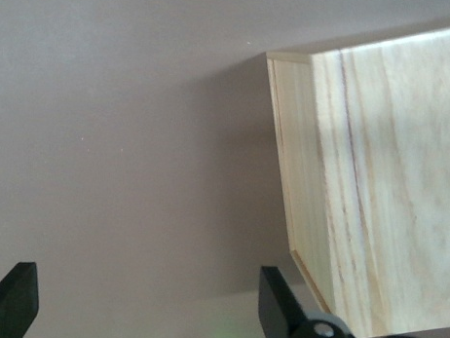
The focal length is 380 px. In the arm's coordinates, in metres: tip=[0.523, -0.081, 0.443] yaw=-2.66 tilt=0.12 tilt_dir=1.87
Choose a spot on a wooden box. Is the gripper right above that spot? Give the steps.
Wooden box: pixel (378, 119)
Going straight down, the gripper lands at: (172, 125)
Error right in the image ≈ 0.217 m
Error up in the image ≈ 0.037 m
Image right, in the arm's axes = (cos(yaw), sin(yaw)) = (cos(-2.66), sin(-2.66)) = (-0.886, -0.463)
Image up, in the arm's axes = (-sin(yaw), cos(yaw)) = (0.463, -0.886)
Move = error right × image right + error up × image up = 0.217 × (-0.886, -0.463) + 0.037 × (0.463, -0.886) = (-0.175, -0.133) m
New position = tip + move = (0.523, -0.081) + (-0.175, -0.133) = (0.348, -0.214) m
Length of the move = √((-0.175)² + (-0.133)²) = 0.220 m
Lined up (within 0.02 m)? 0.220 ≥ 0.02, so no
